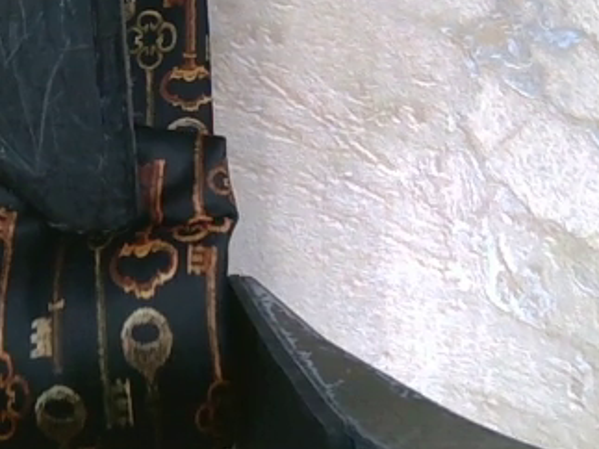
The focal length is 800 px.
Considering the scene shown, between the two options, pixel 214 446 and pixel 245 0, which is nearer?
pixel 214 446

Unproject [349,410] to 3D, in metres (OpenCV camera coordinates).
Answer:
(0.005, 0.020, 0.090)

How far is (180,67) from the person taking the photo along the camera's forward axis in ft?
0.526

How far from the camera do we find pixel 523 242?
176mm

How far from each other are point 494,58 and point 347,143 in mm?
40

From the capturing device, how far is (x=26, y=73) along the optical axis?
0.105 metres

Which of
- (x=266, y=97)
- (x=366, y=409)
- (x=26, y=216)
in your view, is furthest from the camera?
(x=266, y=97)

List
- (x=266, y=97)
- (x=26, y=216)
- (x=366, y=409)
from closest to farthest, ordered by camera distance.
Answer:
(x=366, y=409), (x=26, y=216), (x=266, y=97)

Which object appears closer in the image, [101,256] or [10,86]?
[10,86]

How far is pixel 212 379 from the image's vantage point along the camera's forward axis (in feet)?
0.420

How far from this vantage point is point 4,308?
12.3 cm

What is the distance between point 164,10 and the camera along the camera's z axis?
16.3 centimetres

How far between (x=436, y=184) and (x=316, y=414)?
0.094 metres

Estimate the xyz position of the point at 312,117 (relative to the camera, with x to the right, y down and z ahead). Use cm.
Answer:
(0.2, -2.3, 17.2)

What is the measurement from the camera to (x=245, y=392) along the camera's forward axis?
12.7cm

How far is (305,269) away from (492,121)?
0.175 feet

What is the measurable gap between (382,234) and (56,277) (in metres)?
0.071

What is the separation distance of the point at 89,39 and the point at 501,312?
103 millimetres

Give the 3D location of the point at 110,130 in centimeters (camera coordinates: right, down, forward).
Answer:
(-2.7, -1.3, 11.1)

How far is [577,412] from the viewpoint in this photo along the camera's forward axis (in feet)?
0.556

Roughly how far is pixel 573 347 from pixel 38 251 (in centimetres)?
10.7

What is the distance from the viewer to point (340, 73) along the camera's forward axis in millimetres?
176

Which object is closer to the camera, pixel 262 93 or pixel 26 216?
pixel 26 216
